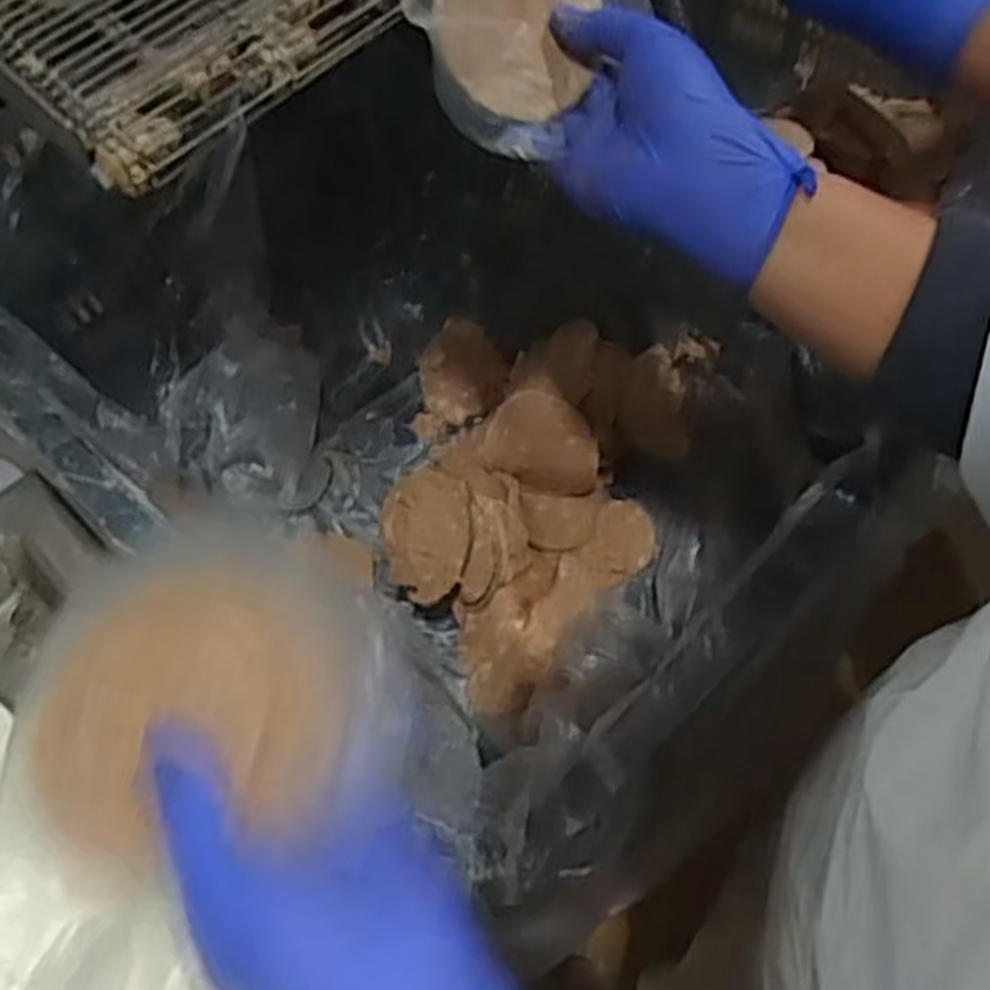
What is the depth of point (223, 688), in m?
0.307
